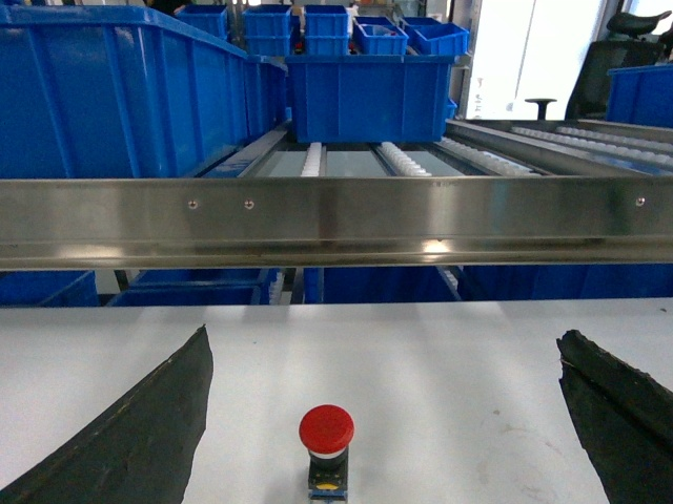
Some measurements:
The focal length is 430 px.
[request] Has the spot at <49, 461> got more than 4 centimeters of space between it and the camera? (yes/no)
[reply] yes
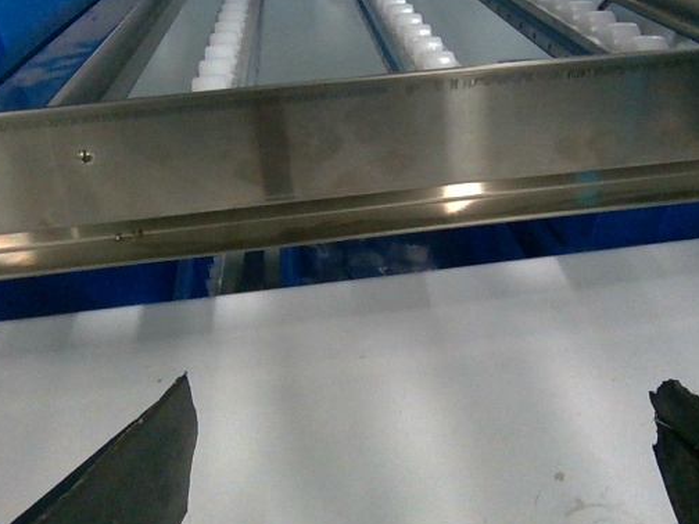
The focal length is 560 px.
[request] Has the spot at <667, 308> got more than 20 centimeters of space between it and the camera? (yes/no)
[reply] yes
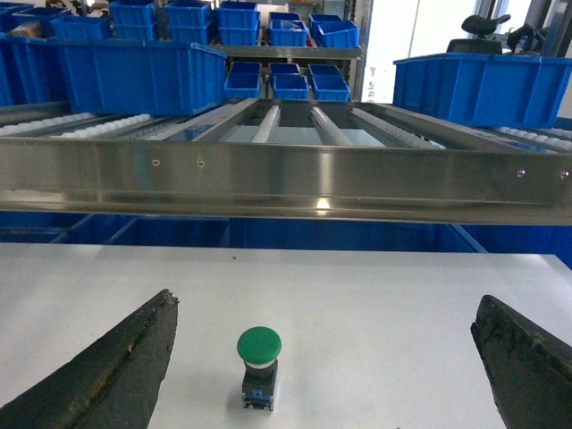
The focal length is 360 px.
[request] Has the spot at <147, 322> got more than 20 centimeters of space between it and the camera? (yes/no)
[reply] no
